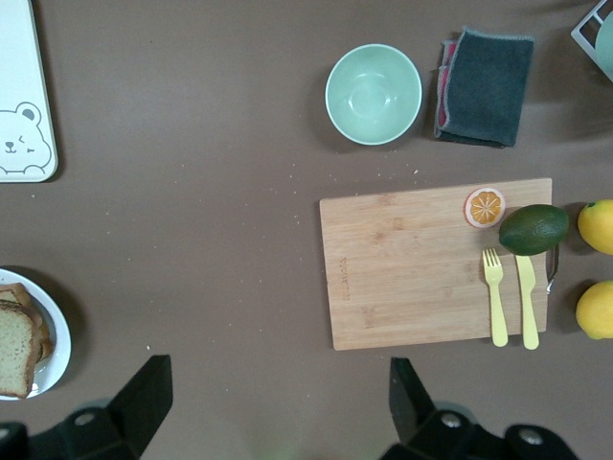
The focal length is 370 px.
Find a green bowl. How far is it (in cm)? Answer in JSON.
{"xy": [374, 88], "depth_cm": 49.3}
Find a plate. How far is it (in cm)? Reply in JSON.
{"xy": [50, 369], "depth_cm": 58.2}
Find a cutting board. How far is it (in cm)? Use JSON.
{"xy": [407, 285], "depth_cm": 55.2}
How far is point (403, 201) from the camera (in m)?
0.525
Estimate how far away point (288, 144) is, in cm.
52.6
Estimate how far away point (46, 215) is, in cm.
55.7
